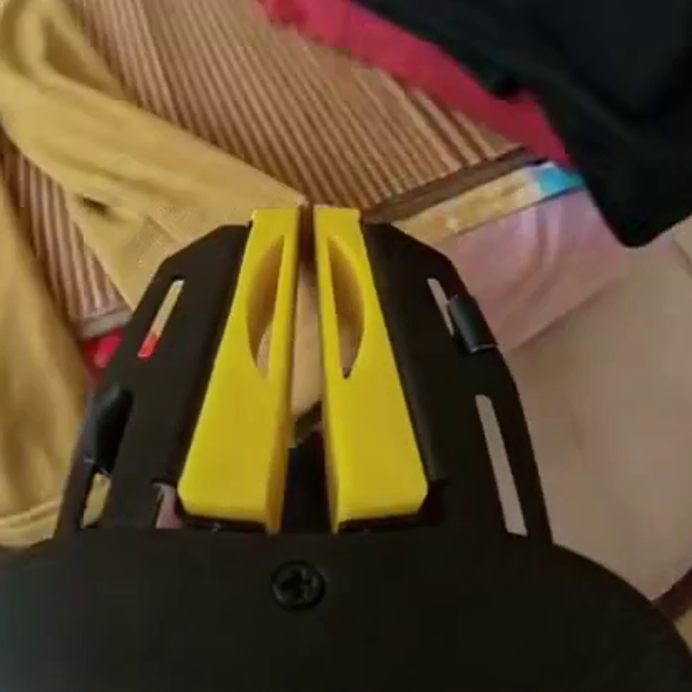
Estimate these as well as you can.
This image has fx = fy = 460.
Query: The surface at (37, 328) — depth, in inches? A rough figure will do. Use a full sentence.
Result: In camera coordinates, the surface at (37, 328) has a depth of 10 inches.
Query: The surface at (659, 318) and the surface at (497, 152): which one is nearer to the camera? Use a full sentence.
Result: When the surface at (659, 318) and the surface at (497, 152) are compared by distance to the camera, the closer is the surface at (497, 152).
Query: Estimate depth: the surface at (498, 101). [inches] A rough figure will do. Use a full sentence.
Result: Measured from the camera, the surface at (498, 101) is 12 inches away.
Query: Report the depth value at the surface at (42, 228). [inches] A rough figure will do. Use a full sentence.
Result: Relative to the camera, the surface at (42, 228) sits at a depth of 11 inches.
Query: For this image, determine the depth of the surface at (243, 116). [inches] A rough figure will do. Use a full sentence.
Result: As far as I can tell, the surface at (243, 116) is 13 inches from the camera.
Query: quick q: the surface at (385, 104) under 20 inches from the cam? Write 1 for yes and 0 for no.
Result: 1
